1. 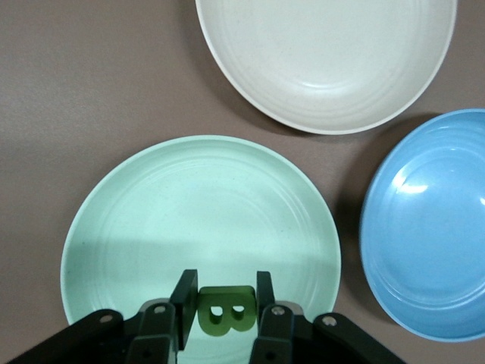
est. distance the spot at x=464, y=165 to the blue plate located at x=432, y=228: 6.3cm
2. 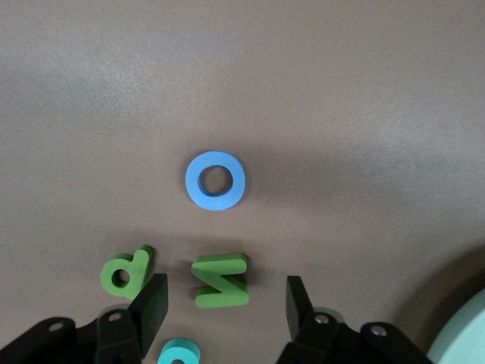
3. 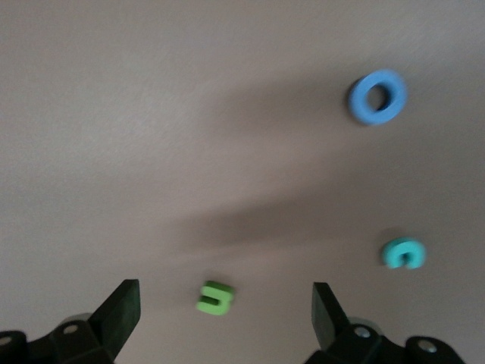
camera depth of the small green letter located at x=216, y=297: 23.3cm
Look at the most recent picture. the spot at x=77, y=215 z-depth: 22.4cm
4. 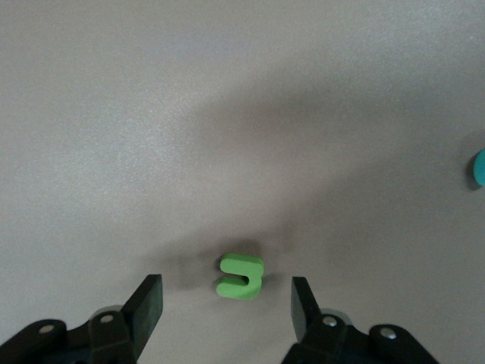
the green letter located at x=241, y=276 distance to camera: 16.7cm
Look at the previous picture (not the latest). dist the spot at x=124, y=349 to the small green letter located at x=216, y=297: 10.3cm
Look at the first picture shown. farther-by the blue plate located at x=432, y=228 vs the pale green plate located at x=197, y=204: 3.7cm
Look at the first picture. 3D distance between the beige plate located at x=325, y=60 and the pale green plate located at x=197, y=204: 15.1cm
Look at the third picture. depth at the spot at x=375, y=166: 21.0cm
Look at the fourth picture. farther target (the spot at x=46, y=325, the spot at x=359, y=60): the spot at x=359, y=60
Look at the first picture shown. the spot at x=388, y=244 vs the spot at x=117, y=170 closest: the spot at x=117, y=170
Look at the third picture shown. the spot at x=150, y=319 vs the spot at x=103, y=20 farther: the spot at x=150, y=319
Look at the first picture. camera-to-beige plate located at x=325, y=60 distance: 23.1cm
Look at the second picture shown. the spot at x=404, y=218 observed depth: 17.4cm
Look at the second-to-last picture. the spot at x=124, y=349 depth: 25.6cm
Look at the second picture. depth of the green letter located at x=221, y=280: 16.9cm
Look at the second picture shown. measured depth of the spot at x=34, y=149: 15.9cm
